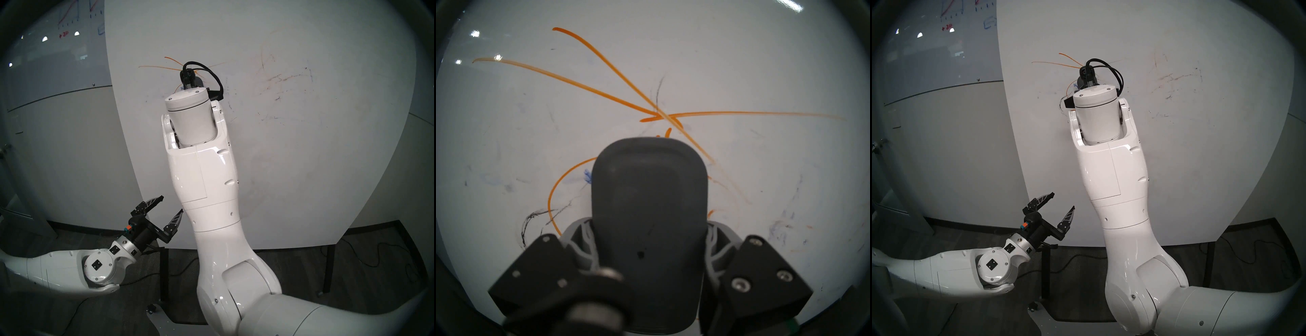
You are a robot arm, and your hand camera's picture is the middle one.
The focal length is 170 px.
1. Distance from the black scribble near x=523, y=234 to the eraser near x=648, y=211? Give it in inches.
3.8 in
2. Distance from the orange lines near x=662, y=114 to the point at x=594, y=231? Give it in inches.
3.1 in
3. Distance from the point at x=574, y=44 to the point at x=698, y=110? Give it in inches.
3.1 in
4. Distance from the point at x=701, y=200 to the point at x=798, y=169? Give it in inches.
2.5 in
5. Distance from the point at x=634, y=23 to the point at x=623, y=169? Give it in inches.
3.2 in
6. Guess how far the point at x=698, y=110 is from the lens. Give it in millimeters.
86 mm
